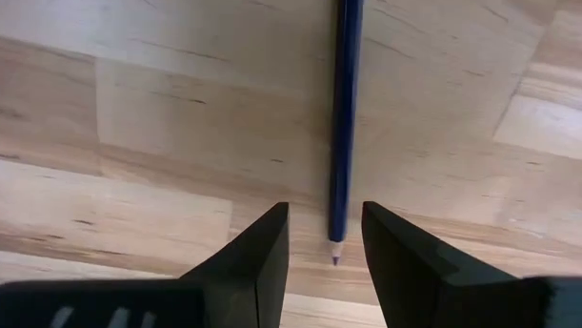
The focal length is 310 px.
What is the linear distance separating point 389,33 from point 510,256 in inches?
4.43

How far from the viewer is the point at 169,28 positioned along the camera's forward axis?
0.10 m

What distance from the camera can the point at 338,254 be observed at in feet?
0.43

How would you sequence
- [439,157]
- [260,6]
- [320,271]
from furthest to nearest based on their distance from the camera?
[320,271]
[439,157]
[260,6]

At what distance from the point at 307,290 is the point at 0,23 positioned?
146 millimetres

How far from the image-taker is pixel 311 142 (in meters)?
0.11

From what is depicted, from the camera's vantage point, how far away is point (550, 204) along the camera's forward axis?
0.401 feet

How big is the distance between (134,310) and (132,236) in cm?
10.5

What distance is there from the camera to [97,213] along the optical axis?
0.12m

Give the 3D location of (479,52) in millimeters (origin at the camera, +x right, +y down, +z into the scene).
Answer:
(62, -36, 98)

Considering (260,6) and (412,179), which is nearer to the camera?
(260,6)

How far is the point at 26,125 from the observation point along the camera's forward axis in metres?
0.11

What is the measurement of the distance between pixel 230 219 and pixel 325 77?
0.07 m

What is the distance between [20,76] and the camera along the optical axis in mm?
101

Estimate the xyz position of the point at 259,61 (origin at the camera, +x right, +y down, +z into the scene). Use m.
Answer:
(-0.010, -0.033, 0.099)

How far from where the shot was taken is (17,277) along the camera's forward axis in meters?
0.14

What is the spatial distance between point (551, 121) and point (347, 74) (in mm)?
78

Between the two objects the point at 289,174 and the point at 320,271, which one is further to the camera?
the point at 320,271

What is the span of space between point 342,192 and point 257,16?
6.7 cm

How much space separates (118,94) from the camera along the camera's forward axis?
0.339 feet

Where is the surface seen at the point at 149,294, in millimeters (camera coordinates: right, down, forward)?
(-16, 14, 34)

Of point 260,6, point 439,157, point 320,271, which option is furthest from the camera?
point 320,271
